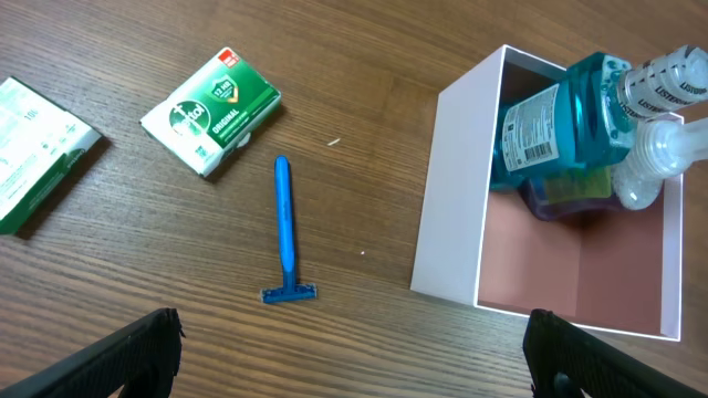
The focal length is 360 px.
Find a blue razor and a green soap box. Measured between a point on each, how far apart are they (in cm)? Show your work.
Blue razor: at (293, 292), depth ≈ 27.6 cm
Green soap box: at (202, 122), depth ≈ 25.5 cm
Gap in the image plane ≈ 14.1 cm
Depth gap = 27.6 − 25.5 = 2.1 cm
Straight-line distance = √(gap in the image plane² + depth gap²) = √(14.1² + 2.1²) = 14.3 cm
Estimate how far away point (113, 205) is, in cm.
25.6
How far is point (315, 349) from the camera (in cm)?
28.5
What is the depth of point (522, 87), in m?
0.31
